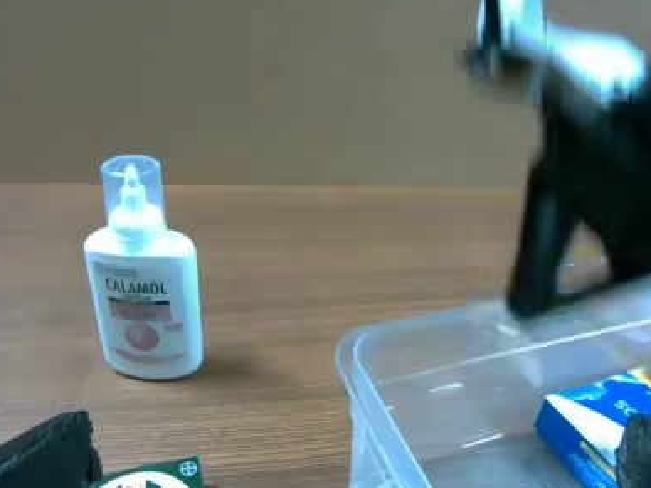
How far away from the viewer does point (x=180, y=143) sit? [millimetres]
597 mm or so.
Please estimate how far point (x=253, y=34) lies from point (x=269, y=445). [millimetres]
Approximately 403 mm.
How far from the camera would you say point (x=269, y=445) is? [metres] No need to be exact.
Around 0.31 m.
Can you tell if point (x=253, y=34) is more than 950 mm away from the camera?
nope
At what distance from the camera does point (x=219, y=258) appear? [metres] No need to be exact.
It's roughly 0.49 m from the lens.
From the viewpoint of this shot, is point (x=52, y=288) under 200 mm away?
nope
